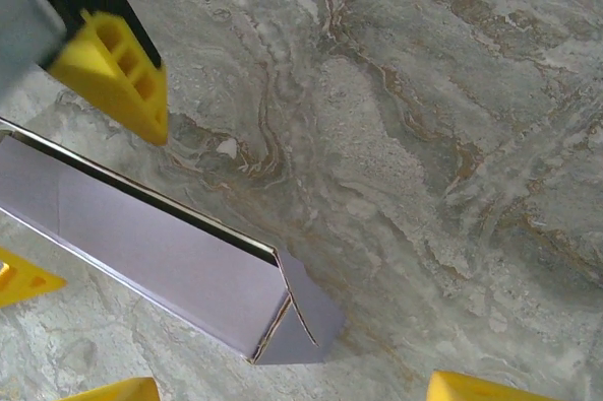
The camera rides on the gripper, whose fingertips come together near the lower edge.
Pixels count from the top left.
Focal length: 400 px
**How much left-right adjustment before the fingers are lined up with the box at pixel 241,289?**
The lateral shift required before the jaws line up with the box at pixel 241,289 is 2.0 cm to the left.

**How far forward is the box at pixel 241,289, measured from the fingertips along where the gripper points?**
The forward distance from the fingertips along the tool axis to the box at pixel 241,289 is 7.1 cm.

